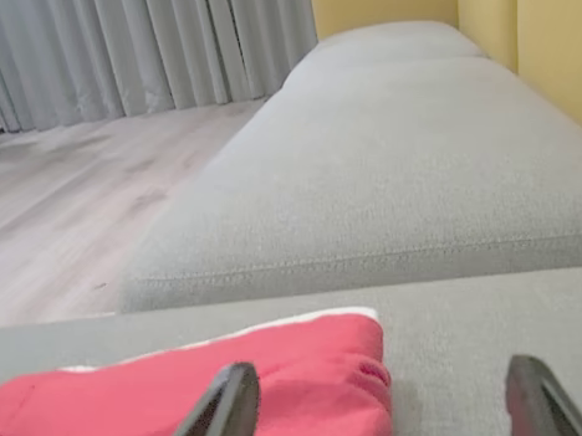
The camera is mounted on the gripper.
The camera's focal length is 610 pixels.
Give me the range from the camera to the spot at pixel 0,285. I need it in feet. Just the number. 5.3
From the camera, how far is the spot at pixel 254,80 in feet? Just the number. 12.2
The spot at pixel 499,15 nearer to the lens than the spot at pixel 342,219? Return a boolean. false
